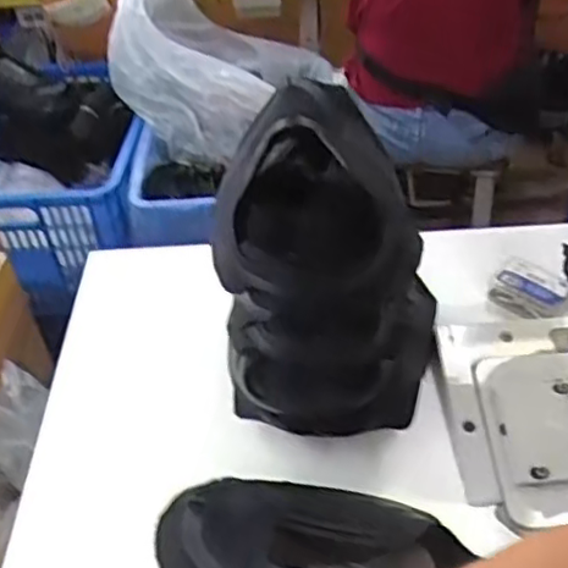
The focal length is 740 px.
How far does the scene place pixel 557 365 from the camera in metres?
0.712

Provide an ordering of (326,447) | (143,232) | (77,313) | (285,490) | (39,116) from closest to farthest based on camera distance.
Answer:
(285,490) < (326,447) < (77,313) < (143,232) < (39,116)

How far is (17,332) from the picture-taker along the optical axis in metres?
1.479

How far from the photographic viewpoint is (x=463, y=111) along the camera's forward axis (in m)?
1.447

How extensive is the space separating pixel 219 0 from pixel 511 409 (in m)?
1.591

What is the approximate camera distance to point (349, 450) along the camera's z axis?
691mm

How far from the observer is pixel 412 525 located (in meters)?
0.578

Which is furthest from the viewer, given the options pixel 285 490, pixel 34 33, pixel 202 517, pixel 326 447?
pixel 34 33

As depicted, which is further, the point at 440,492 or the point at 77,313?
the point at 77,313

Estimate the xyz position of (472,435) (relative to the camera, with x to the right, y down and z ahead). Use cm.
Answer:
(17.6, 14.1, 68.1)

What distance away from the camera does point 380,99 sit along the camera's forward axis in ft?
5.252

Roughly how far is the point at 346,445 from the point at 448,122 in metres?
0.938

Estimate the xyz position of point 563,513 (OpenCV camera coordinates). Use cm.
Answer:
(24.0, 19.7, 62.4)

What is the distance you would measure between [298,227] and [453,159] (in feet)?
3.454

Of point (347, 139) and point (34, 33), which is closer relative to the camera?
point (347, 139)

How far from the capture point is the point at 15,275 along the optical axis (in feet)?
4.916

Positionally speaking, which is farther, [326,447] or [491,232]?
[491,232]

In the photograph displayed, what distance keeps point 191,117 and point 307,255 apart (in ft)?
3.648

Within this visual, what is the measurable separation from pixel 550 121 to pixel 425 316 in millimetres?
1270

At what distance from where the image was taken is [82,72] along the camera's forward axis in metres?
2.003

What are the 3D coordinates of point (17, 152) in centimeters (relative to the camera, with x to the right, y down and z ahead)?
(-65.2, -32.4, 183.2)

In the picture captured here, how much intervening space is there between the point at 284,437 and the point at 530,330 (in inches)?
11.07

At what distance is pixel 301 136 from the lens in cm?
63.4
